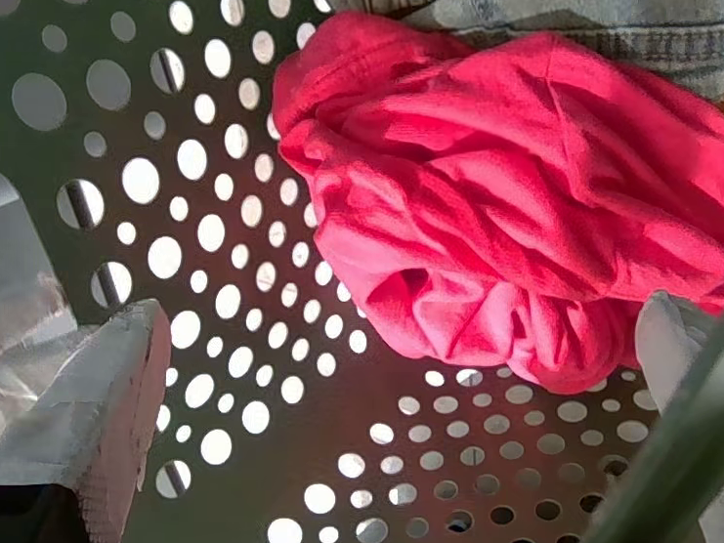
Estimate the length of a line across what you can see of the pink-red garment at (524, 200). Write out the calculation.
Physical size ≈ 15.4 cm
Opposite edges: (485, 365), (563, 39)
Size in the image = sqrt((563 - 485)^2 + (365 - 39)^2) = 335 px
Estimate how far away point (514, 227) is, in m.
0.25
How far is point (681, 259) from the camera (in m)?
0.26
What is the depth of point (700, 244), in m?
0.26
